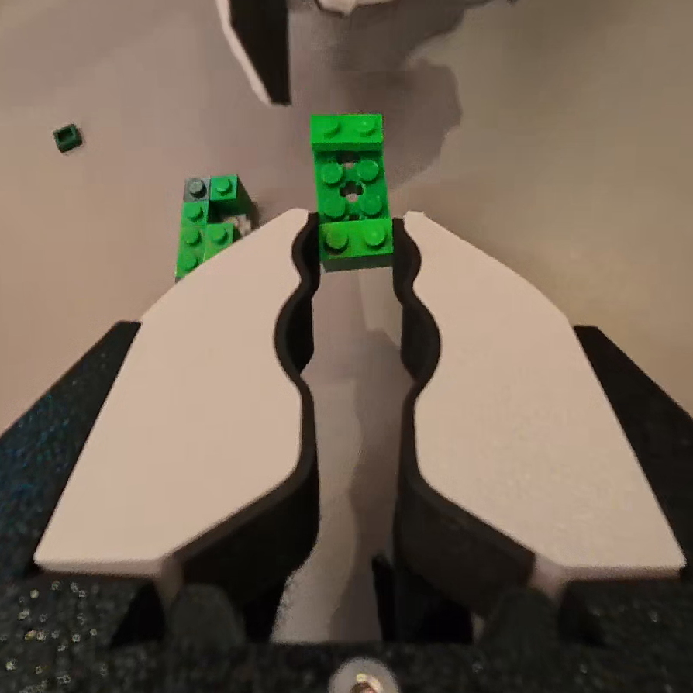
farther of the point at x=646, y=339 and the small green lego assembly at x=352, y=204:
The point at x=646, y=339.
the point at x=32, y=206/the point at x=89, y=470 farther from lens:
The point at x=32, y=206.
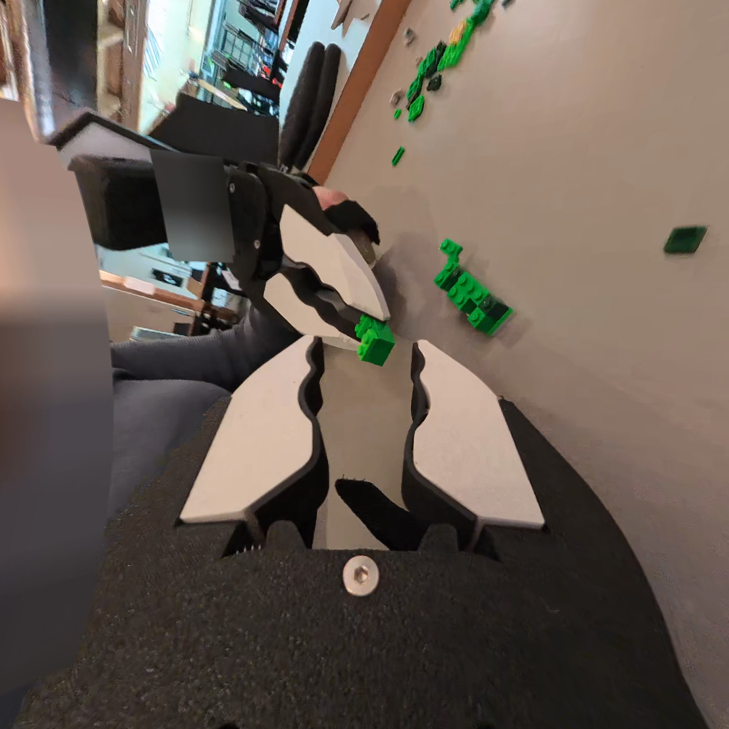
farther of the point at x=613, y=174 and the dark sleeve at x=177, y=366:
The dark sleeve at x=177, y=366.
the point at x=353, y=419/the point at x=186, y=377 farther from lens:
The point at x=186, y=377.
